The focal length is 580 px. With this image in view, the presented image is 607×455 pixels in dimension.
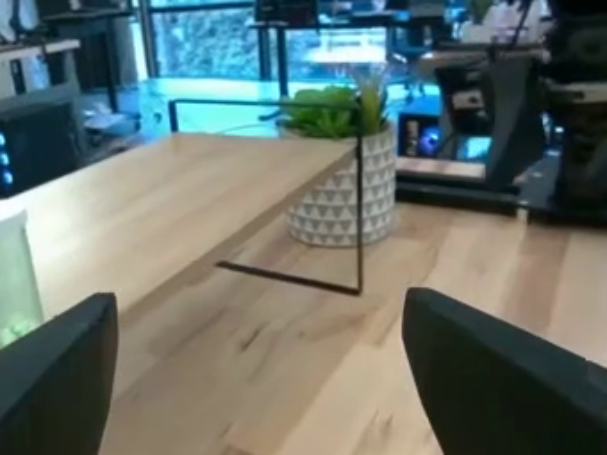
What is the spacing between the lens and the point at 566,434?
0.071 m

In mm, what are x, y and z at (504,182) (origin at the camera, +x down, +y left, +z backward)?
(-23, -101, -318)

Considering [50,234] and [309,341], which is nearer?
[50,234]

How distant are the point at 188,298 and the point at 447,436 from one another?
49.2 cm

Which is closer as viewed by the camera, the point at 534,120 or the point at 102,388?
the point at 102,388

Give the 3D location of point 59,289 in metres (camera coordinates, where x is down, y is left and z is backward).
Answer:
(0.033, 0.126, -0.284)

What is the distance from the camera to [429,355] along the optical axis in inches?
3.99

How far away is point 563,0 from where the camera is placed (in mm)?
328

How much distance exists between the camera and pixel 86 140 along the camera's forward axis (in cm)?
367.8

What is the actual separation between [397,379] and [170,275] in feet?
0.756

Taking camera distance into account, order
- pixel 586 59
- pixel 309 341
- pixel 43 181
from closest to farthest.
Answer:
1. pixel 586 59
2. pixel 309 341
3. pixel 43 181

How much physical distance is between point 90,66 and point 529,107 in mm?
4189

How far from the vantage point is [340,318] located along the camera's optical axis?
1.753ft

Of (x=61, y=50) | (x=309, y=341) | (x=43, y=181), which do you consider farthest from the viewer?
(x=61, y=50)

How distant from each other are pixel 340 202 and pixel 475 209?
8.18 inches

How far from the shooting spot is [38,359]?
0.235ft

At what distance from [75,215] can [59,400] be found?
333mm

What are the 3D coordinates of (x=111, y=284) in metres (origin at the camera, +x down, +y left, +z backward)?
(0.030, 0.100, -0.290)

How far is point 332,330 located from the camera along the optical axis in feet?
1.693

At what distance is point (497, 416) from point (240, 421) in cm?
35.3

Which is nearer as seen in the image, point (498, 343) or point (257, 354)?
point (498, 343)

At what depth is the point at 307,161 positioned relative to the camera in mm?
480

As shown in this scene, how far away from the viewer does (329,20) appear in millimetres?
3904
